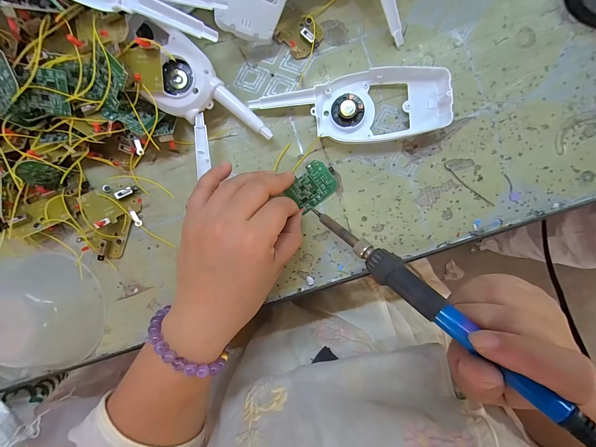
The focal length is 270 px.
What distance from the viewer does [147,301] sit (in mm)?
254

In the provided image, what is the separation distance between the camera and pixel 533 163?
23.3 centimetres

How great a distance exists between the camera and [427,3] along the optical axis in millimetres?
237

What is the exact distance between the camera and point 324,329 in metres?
0.31

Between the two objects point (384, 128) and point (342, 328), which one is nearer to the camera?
point (384, 128)

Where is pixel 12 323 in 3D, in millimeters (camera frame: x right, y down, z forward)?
(-244, 85, 228)

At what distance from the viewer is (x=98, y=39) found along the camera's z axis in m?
0.20

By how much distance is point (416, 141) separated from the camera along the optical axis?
0.24m

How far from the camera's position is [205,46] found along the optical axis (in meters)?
0.25

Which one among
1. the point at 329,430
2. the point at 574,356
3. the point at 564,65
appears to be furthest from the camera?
the point at 564,65

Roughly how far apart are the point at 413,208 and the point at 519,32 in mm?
178

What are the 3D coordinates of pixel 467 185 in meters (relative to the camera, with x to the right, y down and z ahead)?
(0.150, -0.033, 0.237)

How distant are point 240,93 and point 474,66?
0.21 meters

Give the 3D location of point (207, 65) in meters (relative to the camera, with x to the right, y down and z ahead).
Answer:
(-0.074, -0.129, 0.219)

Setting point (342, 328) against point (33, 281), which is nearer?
point (33, 281)

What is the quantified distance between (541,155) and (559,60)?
0.270 ft

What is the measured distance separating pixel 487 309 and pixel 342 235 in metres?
0.10

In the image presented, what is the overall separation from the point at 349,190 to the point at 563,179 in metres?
0.18

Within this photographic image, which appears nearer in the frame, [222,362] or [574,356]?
[574,356]

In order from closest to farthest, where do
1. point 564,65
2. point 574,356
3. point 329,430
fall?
point 574,356
point 329,430
point 564,65

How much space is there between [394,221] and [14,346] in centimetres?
34.9

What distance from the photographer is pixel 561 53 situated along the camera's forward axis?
0.760ft

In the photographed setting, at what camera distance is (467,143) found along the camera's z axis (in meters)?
0.24
